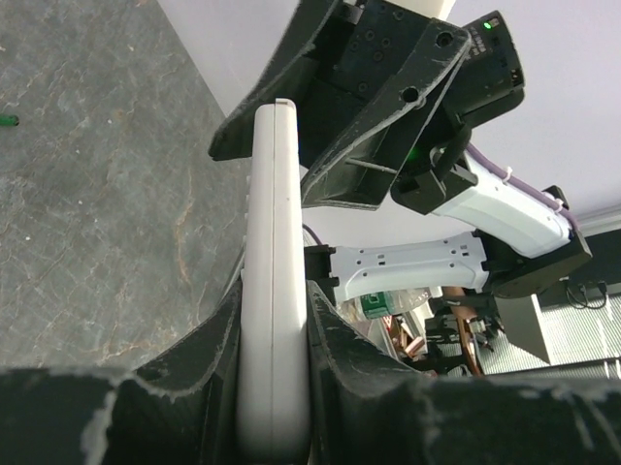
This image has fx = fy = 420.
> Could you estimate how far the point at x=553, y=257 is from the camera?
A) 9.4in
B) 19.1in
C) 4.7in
B)
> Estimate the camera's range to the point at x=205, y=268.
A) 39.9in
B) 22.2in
B)
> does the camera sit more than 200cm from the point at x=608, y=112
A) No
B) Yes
A)
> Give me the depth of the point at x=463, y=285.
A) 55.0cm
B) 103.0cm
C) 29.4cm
A)
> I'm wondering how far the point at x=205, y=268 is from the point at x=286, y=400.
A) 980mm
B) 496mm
B)
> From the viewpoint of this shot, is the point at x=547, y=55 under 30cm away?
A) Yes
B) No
B)
